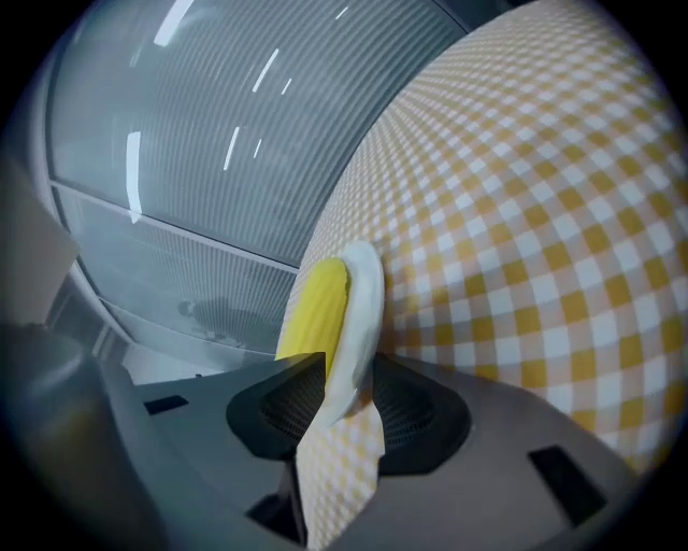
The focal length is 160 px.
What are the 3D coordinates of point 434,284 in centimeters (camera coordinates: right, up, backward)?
(5.2, -0.5, -8.8)

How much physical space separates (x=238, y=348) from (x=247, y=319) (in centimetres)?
57.3

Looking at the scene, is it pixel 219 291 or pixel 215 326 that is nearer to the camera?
pixel 219 291

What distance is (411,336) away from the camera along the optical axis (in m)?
0.09

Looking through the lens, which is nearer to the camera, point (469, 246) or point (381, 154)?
point (469, 246)

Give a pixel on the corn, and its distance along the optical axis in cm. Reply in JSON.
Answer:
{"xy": [314, 312], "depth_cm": 13.4}

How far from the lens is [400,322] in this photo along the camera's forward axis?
101mm

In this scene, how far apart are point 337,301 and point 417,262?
72mm

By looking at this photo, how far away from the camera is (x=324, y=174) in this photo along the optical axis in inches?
17.27

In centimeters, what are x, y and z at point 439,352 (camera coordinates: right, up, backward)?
(4.8, -3.9, -7.2)

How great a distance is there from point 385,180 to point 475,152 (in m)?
0.11

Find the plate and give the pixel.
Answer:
[361, 312]

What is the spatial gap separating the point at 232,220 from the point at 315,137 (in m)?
0.38

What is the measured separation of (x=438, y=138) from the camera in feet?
0.36

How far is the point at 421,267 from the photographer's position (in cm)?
9.9

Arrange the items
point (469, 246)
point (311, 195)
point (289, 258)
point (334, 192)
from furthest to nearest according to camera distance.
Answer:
point (289, 258)
point (311, 195)
point (334, 192)
point (469, 246)

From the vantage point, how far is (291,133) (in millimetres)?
344

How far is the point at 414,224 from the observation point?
11.6 centimetres

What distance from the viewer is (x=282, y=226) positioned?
0.54 m
